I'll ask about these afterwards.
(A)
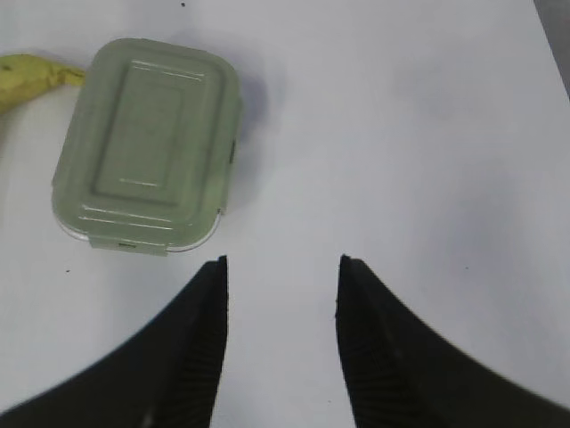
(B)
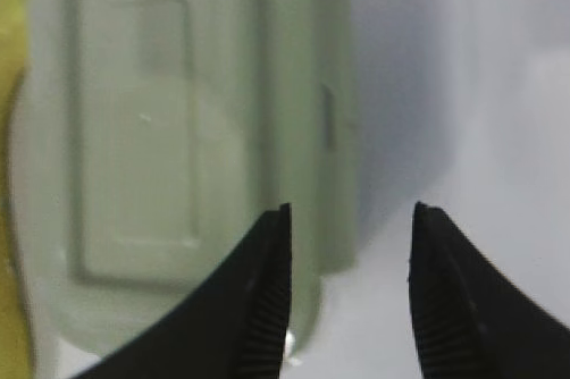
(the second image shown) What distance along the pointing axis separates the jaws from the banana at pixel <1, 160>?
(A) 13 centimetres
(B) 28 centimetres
A

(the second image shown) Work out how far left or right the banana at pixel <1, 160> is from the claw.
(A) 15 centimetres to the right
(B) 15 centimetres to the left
B

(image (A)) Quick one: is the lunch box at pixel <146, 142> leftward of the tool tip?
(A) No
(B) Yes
B

